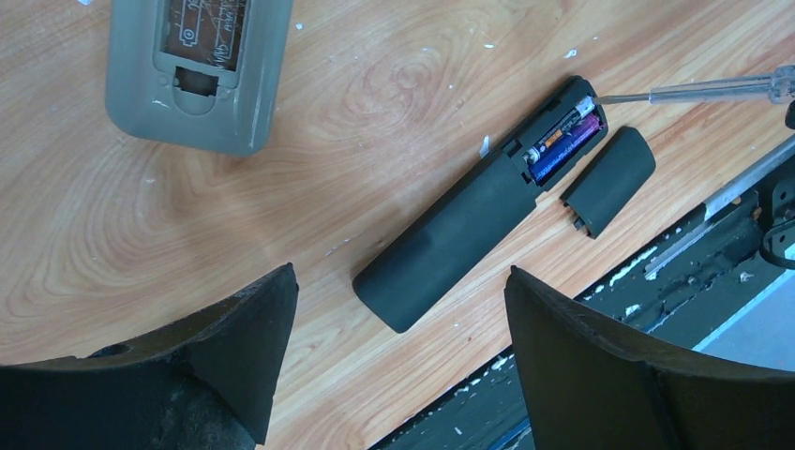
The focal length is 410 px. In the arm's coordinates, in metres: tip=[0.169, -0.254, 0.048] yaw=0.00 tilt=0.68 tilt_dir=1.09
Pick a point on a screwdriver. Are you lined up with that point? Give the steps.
Screwdriver: pixel (766, 86)
Where the gripper would land if lowered straight down: (368, 240)
Offset right in the image ≈ 0.112 m
Offset up in the image ≈ 0.068 m
Image right, in the arm's axes = (cos(yaw), sin(yaw)) = (cos(0.00), sin(0.00)) = (1.000, 0.000)
Image up, in the arm's axes = (-sin(yaw), cos(yaw)) = (0.000, 1.000)
Move = offset right * image right + offset up * image up = 0.112 * (1.000, 0.000) + 0.068 * (0.000, 1.000) = (0.112, 0.068) m
New position = tip + move = (0.169, -0.254) + (0.112, 0.068) = (0.281, -0.186) m
Length of the move = sqrt(0.112^2 + 0.068^2) = 0.131 m
Lined up (within 0.02 m)? 0.131 >= 0.02, so no
